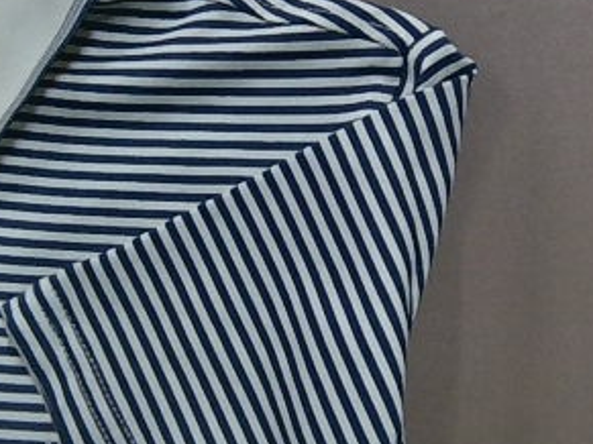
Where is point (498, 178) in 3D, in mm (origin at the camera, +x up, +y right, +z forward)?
(15, 67, 313)

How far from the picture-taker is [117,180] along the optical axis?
0.326 metres

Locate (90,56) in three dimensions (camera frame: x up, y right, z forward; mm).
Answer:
(58, -72, 335)

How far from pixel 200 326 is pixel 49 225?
63 millimetres

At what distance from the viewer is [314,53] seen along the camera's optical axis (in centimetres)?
32.1

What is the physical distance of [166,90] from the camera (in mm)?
327

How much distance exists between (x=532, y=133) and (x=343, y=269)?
0.257 ft

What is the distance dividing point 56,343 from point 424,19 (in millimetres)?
166

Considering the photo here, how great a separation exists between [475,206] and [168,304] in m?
0.108

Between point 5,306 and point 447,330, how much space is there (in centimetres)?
14.8

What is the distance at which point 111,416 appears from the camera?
311mm

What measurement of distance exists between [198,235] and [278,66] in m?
0.063

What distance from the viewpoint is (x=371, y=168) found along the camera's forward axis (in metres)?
0.310

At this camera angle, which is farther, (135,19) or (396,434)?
(135,19)

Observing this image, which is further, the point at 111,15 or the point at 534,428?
the point at 111,15

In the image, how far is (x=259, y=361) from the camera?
31.0 cm

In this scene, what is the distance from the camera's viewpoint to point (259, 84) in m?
0.324

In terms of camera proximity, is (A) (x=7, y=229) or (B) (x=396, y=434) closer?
(B) (x=396, y=434)

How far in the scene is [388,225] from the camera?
0.306m

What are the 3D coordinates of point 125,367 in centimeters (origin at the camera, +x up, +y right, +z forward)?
(-4.8, -5.7, 31.4)

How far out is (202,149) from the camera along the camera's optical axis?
32.4 cm
